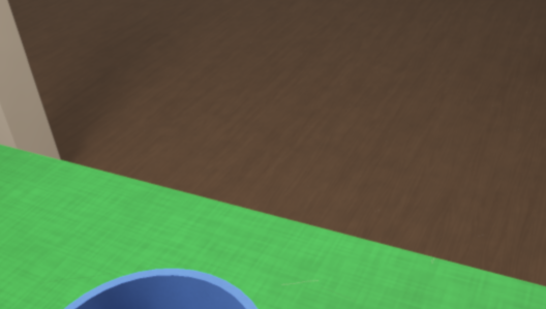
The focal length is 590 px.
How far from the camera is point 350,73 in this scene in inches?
91.57

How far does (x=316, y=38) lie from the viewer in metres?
2.64

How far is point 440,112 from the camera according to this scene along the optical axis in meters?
2.03

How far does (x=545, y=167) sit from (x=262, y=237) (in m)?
1.59

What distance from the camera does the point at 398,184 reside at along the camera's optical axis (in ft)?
5.61

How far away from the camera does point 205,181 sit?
179.5 cm

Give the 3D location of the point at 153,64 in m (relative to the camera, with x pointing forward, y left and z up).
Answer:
(2.561, 0.520, 0.391)

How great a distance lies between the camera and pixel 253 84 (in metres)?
2.32

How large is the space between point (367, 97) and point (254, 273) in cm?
189.3

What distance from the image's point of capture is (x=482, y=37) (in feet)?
8.21

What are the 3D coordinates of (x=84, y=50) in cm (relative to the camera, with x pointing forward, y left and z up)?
(277.2, 89.3, 49.5)

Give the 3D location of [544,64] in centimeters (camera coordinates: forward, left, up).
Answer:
(225.6, -99.5, 33.0)

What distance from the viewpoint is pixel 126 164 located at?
1.91 m

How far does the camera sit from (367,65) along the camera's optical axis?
2.37 m
